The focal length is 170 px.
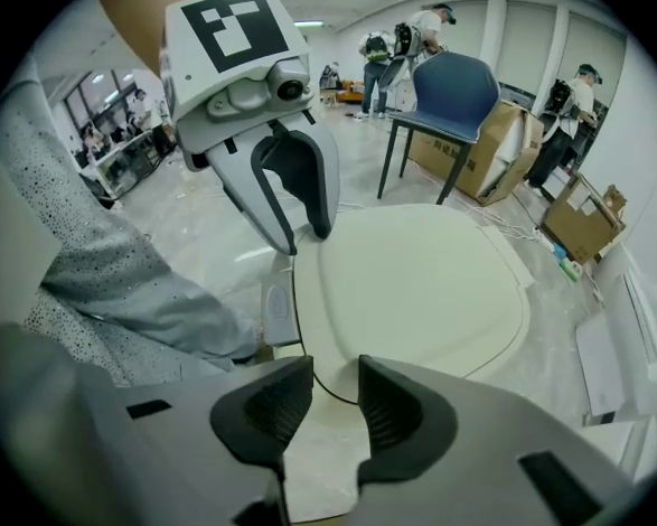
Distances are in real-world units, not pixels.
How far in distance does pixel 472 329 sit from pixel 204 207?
1465 mm

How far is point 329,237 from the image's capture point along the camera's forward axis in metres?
0.170

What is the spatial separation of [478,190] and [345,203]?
36.87 inches

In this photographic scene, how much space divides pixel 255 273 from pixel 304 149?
66.6 centimetres

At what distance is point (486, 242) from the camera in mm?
151

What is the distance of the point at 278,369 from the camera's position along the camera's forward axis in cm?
8.0

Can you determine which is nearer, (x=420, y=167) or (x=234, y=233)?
(x=234, y=233)

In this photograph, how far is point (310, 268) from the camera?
15.2 cm

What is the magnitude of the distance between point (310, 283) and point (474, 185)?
1.362 meters

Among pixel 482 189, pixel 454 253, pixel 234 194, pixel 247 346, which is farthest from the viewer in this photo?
pixel 482 189

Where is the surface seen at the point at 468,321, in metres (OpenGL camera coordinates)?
(0.122, -0.050, -0.116)

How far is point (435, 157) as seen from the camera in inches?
41.08

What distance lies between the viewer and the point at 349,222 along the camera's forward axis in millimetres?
181

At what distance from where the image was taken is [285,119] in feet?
0.364

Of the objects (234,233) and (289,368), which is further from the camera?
(234,233)

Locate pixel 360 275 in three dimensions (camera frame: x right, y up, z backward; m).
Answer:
(0.028, -0.011, -0.145)

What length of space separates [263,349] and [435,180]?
1479 millimetres

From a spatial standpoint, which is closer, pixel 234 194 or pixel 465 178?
pixel 234 194

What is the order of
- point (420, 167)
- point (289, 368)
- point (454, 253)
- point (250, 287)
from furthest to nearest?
point (420, 167) > point (250, 287) > point (454, 253) > point (289, 368)

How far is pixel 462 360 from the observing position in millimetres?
103

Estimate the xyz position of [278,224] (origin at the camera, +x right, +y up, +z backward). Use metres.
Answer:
(-0.039, 0.030, -0.128)

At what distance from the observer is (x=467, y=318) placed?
11.8 cm

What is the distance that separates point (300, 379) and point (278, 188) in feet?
3.907
